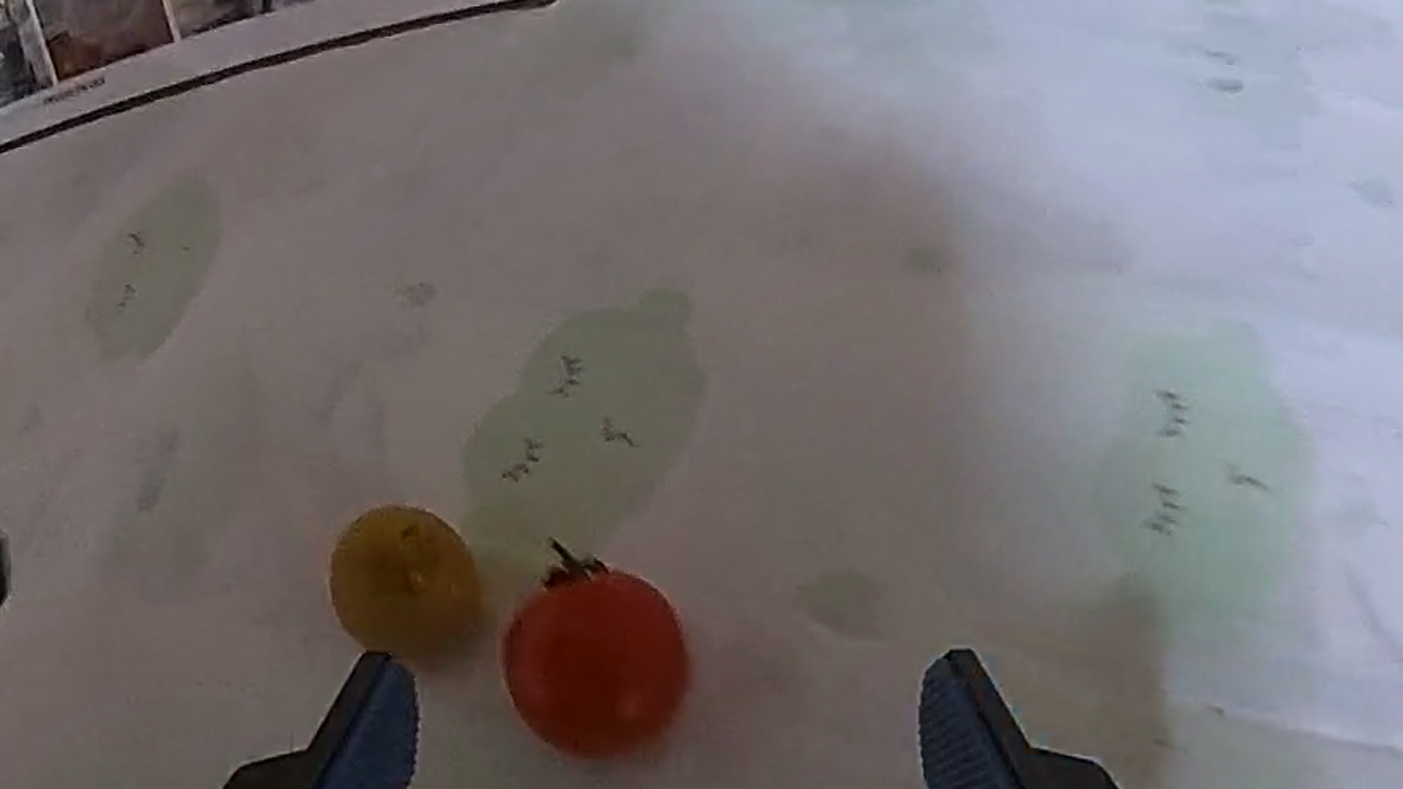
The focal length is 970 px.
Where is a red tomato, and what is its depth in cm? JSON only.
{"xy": [594, 655], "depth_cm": 14.4}
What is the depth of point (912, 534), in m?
0.167
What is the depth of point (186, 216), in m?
0.270
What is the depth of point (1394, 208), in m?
0.190
